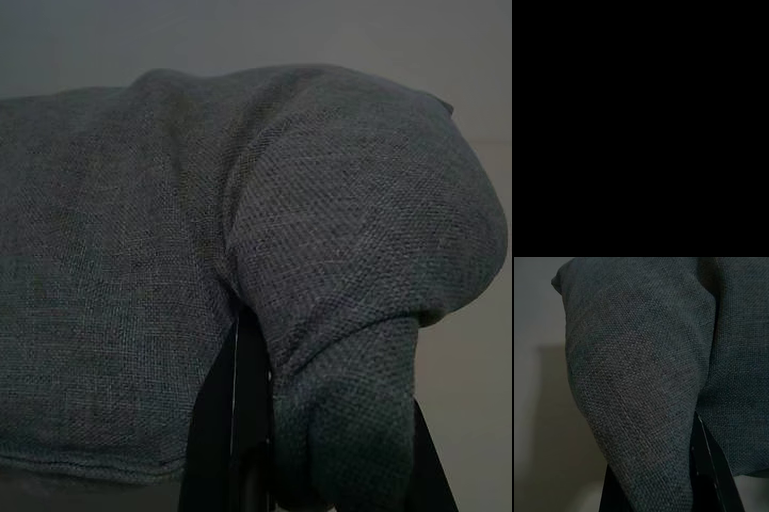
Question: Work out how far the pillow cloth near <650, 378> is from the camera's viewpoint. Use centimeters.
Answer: 6.5

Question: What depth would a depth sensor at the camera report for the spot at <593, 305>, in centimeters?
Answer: 8.1

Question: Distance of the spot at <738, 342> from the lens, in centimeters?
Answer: 8.9

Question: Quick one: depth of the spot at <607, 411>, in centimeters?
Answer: 6.3

